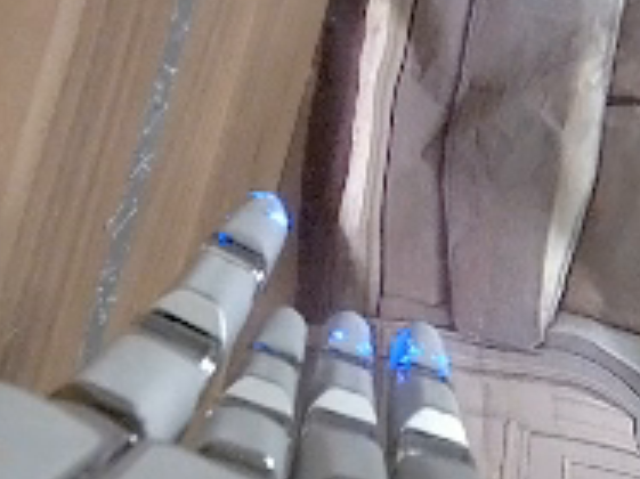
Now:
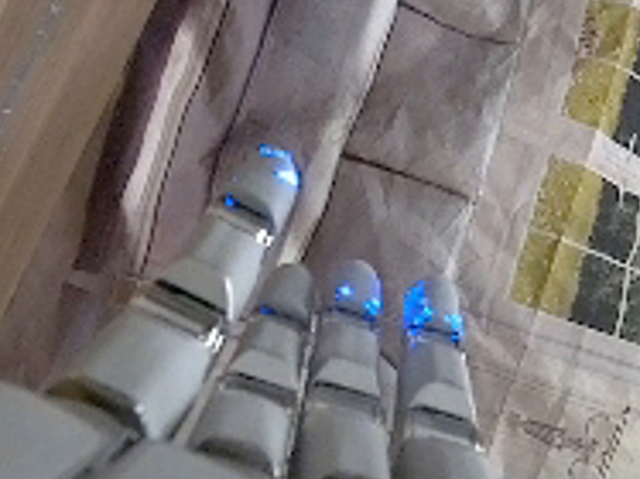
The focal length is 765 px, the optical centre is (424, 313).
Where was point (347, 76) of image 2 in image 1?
[591, 0]
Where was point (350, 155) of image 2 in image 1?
[619, 98]
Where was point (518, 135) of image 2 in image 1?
out of view
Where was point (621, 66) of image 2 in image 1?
out of view
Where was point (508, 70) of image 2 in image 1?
out of view
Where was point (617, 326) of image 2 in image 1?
out of view
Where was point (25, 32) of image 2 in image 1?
out of view
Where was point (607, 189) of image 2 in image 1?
out of view
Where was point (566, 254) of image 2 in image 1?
out of view
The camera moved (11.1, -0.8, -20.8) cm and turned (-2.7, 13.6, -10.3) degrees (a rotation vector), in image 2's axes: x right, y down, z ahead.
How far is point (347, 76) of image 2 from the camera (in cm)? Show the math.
In image 1: (591, 0)
Lens distortion: small, but non-square pixels can throw off triangulation
Depth ~ 80.7 cm
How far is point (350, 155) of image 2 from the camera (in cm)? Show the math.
In image 1: (619, 98)
Lens distortion: small, but non-square pixels can throw off triangulation
Depth ~ 79.1 cm
